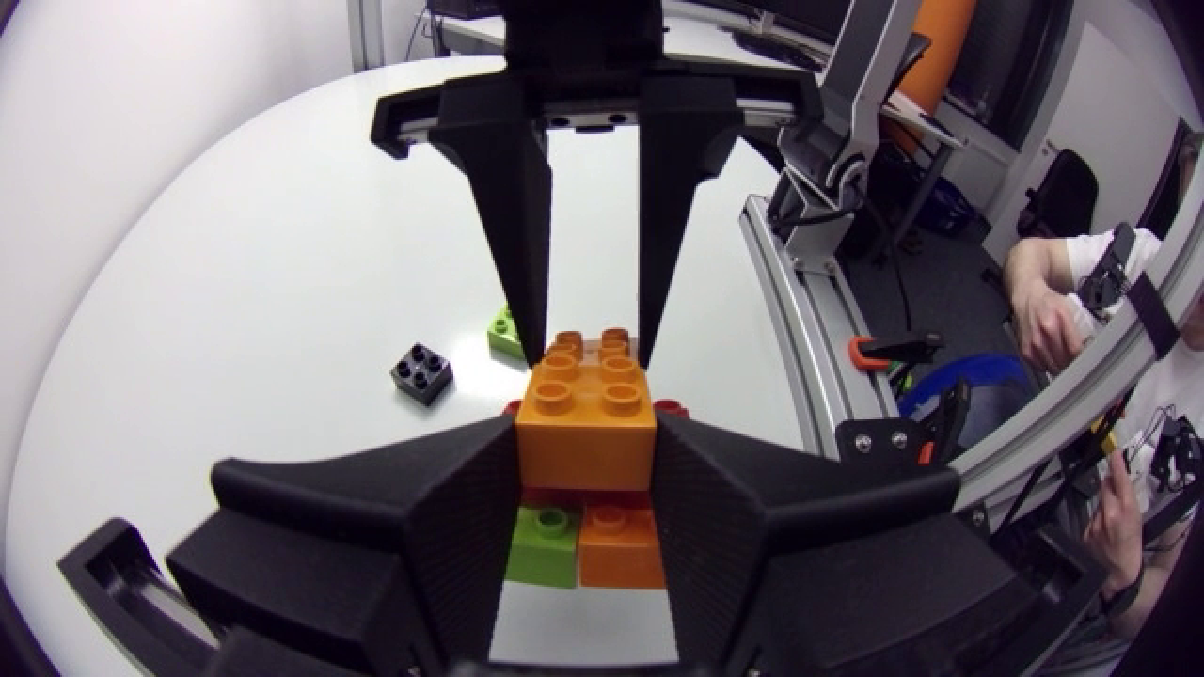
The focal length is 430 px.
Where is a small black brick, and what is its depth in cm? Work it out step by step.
Position in the image: (424, 369)
Edge pixels: (403, 357), (442, 391)
Span in pixels = √((442 − 403)² + (391 − 357)²) = 52 px
Actual span ≈ 3.5 cm
Depth = focal length × actual span ÷ span in pixels = 430 × 3.5 ÷ 52 = 28.9 cm
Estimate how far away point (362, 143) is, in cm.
50.3
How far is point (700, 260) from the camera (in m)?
0.405
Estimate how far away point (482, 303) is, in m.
0.343
